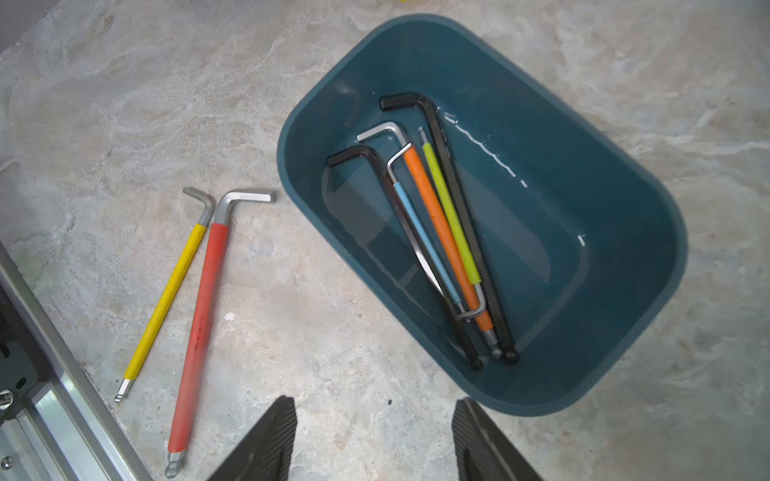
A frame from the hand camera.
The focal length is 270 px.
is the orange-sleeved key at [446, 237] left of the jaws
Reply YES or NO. NO
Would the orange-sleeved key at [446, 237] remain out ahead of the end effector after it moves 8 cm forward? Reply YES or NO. YES
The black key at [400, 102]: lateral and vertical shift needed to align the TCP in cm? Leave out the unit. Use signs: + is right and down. +2.1, -9.2
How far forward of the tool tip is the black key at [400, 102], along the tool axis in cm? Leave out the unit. 21.5
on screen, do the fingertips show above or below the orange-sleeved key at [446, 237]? below
